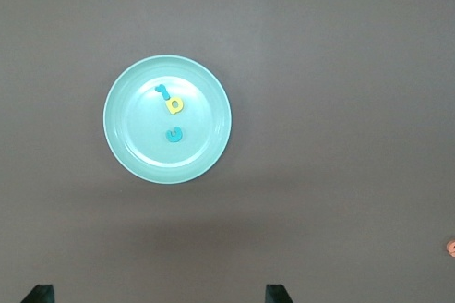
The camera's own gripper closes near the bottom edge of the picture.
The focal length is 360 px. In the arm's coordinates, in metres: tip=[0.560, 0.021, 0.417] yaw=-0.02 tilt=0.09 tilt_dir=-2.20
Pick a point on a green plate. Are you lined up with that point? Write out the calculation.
Green plate: at (136, 144)
Going straight down, the gripper lands at: (191, 153)
Error right in the image ≈ -0.088 m
Error up in the image ≈ 0.015 m
Image right, in the arm's axes = (cos(yaw), sin(yaw)) = (cos(-0.02), sin(-0.02)) = (1.000, -0.020)
Image up, in the arm's axes = (-sin(yaw), cos(yaw)) = (0.020, 1.000)
Move = error right × image right + error up × image up = -0.088 × (1.000, -0.020) + 0.015 × (0.020, 1.000) = (-0.088, 0.017) m
New position = tip + move = (0.560, 0.021) + (-0.088, 0.017) = (0.472, 0.038) m
Distance to move = √((-0.088)² + 0.017²) = 0.090 m
Lined up (within 0.02 m)? 0.090 ≥ 0.02, so no
